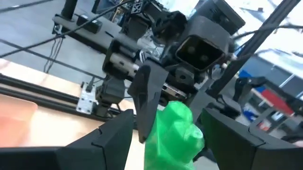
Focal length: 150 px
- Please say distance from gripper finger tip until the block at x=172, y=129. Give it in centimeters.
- around 1.3 centimeters
